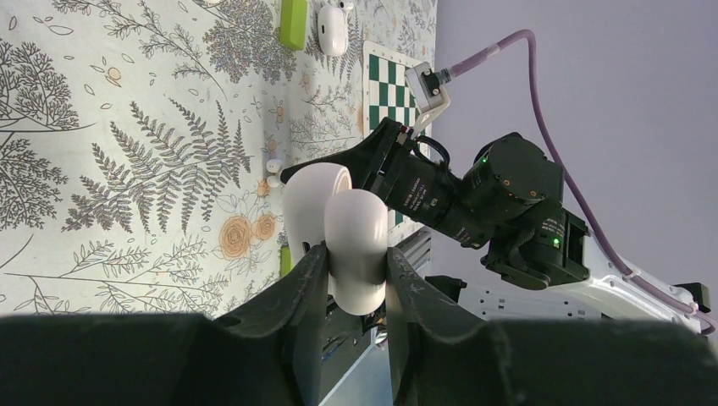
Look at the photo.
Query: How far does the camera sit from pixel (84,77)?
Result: 21.1 cm.
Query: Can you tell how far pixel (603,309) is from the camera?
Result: 39.5 cm.
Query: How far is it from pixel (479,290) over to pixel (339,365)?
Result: 25.1 cm.
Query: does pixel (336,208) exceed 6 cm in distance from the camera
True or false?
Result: True.
